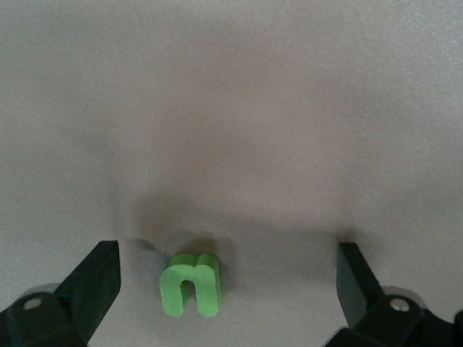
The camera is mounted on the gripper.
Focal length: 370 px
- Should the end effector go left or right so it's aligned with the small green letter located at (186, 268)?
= left
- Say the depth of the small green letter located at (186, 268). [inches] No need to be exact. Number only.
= 6
